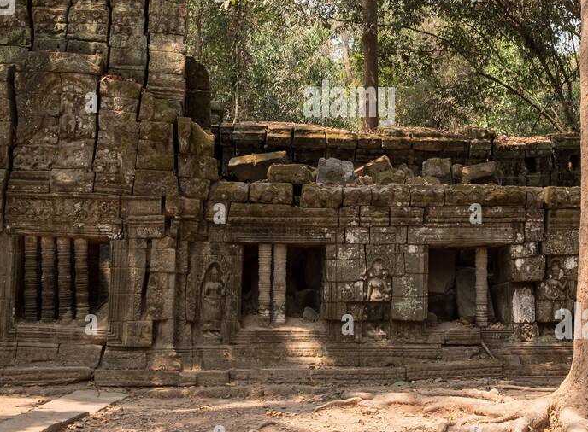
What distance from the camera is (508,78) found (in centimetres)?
1881

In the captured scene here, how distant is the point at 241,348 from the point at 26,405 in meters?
2.33

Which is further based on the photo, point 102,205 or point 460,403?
point 102,205

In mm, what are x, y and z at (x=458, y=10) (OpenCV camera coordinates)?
(3025, -3777, 16316)

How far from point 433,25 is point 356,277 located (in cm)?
1069

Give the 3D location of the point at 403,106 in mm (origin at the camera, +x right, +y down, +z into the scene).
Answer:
(2616, -2612, 21366)

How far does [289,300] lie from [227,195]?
161 cm

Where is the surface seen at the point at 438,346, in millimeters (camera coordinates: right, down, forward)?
(1599, 1431, 10053)

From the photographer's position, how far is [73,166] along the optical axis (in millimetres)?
9780

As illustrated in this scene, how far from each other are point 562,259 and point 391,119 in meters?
9.28

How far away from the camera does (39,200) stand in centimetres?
973

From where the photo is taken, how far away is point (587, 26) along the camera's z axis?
741 cm

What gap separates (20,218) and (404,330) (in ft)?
14.1

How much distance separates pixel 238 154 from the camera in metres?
11.4

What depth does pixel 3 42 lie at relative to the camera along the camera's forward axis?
10.2 metres

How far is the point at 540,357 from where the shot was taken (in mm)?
10136

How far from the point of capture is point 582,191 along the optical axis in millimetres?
7354

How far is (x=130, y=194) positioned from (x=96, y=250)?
0.88m

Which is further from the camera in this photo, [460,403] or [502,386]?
[502,386]

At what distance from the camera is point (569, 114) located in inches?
665
